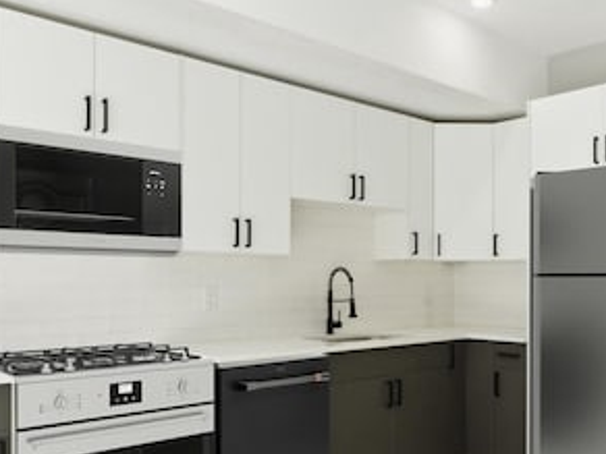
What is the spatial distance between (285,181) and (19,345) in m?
1.43

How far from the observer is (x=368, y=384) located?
146 inches

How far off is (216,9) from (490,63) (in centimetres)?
189

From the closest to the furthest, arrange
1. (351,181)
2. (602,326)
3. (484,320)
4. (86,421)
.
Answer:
(86,421) < (602,326) < (351,181) < (484,320)

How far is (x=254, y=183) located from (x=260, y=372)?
0.95 m

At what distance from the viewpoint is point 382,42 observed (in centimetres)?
361

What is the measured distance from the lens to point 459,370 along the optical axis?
4.20 m

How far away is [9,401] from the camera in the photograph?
258cm

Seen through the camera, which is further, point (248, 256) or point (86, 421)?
point (248, 256)

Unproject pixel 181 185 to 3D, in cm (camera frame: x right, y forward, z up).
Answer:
(-53, 332, 18)

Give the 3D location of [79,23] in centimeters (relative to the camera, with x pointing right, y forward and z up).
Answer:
(-90, 320, 83)

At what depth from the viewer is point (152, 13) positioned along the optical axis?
3.09 m

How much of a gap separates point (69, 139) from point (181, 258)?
94 cm

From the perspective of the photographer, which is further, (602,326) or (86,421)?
(602,326)

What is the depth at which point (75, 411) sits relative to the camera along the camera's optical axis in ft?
8.81

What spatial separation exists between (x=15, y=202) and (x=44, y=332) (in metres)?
0.68

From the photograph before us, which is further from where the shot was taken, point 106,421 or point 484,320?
point 484,320

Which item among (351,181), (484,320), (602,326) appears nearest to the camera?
(602,326)

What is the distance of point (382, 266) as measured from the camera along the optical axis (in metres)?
4.64

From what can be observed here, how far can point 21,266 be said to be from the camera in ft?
10.7

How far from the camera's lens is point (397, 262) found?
15.4ft

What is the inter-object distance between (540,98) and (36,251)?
2.93 m

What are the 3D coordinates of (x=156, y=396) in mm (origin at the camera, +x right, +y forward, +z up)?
(-570, 2876, -685)
